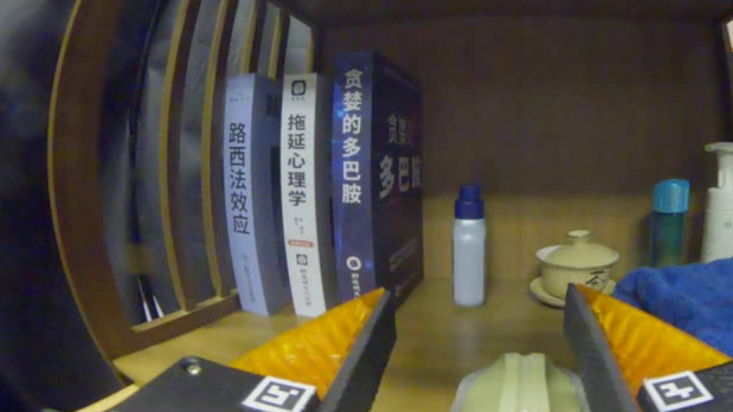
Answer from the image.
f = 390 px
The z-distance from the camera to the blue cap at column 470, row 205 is 36 centimetres.
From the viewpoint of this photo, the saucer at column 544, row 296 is 34 centimetres away.
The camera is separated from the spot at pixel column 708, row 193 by 29 centimetres.
